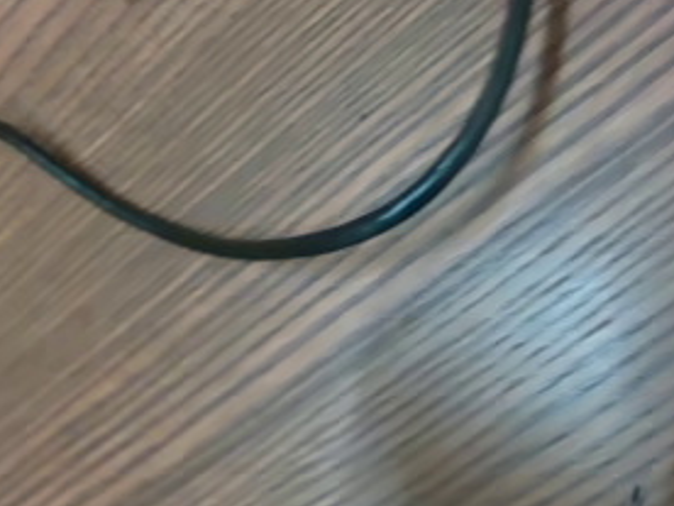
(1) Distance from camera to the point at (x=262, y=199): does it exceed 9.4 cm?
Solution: Yes
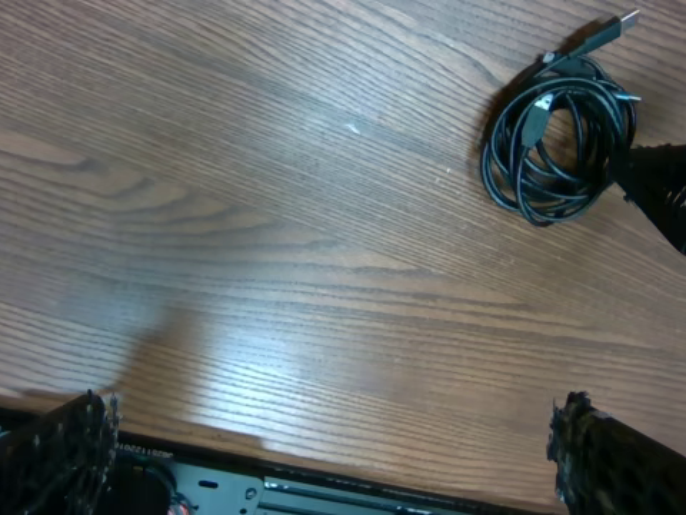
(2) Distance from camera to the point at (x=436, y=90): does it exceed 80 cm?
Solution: No
